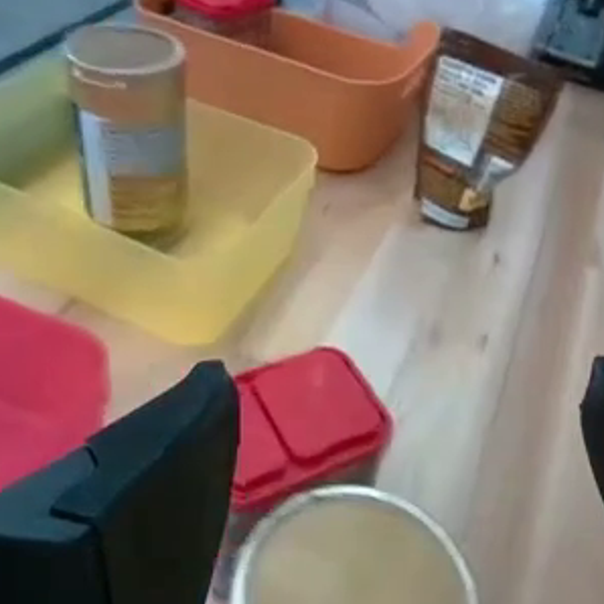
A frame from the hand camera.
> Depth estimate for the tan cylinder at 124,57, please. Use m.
0.334m
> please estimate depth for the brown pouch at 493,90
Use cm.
40.0cm
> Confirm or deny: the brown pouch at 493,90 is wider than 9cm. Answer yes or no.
No
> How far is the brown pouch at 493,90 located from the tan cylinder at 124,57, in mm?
213mm
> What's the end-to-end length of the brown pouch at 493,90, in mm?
120mm
